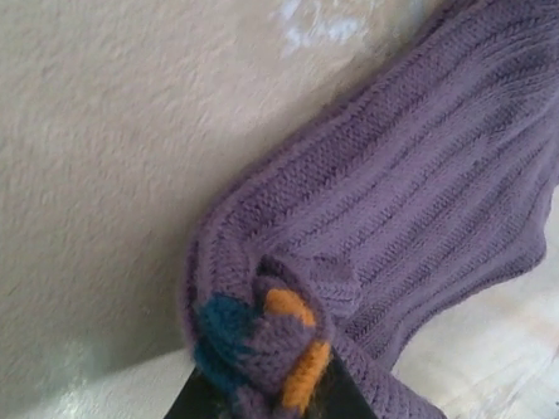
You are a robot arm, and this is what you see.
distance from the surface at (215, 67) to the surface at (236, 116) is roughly 0.01m
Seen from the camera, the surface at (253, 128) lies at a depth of 0.08m.
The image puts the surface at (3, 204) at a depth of 0.06m.
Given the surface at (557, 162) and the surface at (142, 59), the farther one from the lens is the surface at (557, 162).
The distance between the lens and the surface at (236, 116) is 0.08m.
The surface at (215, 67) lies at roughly 0.07m from the camera.
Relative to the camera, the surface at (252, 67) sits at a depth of 0.08m.
